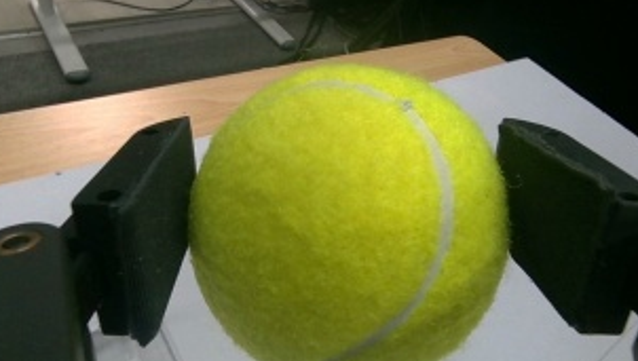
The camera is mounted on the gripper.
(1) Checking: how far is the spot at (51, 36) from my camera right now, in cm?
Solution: around 153.6 cm
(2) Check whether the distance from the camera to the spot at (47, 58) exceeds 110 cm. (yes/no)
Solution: yes
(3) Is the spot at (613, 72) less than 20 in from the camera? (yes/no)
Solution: no
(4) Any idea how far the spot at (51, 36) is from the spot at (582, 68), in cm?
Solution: around 162.5 cm
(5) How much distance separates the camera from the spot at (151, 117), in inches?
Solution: around 16.3 in
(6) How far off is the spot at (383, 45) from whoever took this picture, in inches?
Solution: around 67.8 in
